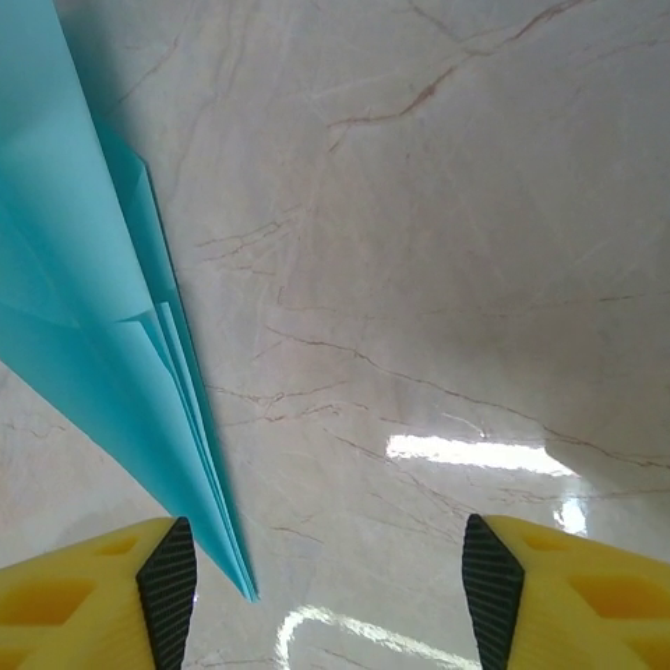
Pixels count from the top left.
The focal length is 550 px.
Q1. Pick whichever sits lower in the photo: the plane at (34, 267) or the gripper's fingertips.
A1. In the photo, the gripper's fingertips appear lower than the plane at (34, 267).

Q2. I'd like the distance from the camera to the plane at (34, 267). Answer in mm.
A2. I'd say 174 millimeters.

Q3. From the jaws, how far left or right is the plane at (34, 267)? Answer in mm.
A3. That's 93 millimeters to the left.

